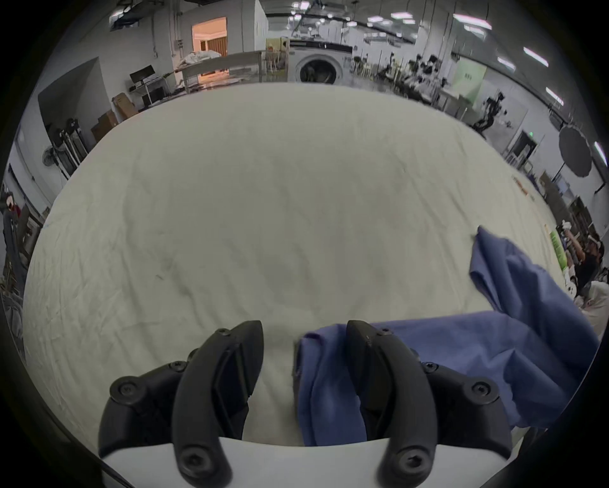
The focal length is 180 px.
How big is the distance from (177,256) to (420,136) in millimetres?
467

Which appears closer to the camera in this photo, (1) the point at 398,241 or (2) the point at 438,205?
(1) the point at 398,241

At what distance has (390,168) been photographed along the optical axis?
0.208 meters

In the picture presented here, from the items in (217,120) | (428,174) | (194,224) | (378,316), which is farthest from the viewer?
(217,120)

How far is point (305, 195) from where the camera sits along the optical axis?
0.555 ft

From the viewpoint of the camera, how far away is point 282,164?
193 mm

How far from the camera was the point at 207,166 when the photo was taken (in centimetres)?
18.8

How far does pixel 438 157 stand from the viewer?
25.3 centimetres

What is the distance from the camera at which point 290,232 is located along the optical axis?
14.8 cm

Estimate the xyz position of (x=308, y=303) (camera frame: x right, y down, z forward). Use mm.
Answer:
(2, 43, 128)

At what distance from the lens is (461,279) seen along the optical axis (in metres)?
0.135

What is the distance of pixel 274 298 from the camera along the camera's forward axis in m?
0.121

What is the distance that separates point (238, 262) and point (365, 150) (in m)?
0.223

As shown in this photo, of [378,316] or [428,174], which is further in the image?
[428,174]

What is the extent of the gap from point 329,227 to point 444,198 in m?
0.179

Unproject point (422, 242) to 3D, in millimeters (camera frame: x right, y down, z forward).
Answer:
(114, -2, 152)

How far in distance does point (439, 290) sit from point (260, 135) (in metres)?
0.292

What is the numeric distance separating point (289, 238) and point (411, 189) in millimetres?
163

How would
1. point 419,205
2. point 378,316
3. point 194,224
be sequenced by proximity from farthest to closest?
point 419,205 > point 194,224 > point 378,316

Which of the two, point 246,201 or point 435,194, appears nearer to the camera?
point 246,201

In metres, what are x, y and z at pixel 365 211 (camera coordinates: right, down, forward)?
(0.058, -0.031, 0.165)

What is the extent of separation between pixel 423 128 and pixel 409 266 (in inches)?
17.10

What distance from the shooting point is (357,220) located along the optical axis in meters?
0.159
